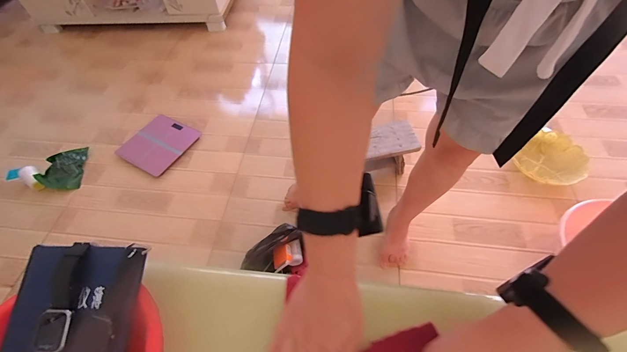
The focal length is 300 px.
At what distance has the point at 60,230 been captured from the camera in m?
1.036

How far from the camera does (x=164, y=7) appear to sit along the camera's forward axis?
1627 mm

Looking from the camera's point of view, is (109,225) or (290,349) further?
(109,225)

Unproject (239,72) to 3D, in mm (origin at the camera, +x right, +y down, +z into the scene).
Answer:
(-382, -534, 1552)

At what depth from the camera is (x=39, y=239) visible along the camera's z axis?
3.470 feet

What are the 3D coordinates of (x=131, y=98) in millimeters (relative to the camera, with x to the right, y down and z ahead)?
(-874, -373, 1439)

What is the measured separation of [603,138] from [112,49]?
2350mm

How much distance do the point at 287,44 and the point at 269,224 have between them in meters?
1.079

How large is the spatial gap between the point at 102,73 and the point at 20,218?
0.824 m

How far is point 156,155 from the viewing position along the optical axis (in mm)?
1199

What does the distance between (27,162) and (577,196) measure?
2.160 meters

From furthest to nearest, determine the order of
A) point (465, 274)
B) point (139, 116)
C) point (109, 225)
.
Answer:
point (139, 116) > point (109, 225) > point (465, 274)

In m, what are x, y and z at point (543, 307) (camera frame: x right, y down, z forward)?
(0.202, 0.116, 0.264)

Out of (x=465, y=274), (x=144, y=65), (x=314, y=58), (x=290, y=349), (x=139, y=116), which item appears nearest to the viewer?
(x=314, y=58)

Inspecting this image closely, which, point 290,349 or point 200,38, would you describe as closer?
point 290,349

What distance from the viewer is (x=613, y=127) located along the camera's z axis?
3.922 ft

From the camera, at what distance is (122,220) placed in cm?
106.2

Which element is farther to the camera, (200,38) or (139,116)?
(200,38)

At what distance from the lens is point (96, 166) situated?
119.1 cm

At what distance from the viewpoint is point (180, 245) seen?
984 mm

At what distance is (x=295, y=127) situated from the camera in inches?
10.43

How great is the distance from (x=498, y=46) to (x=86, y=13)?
223.2 centimetres

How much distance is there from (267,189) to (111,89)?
1.023 meters
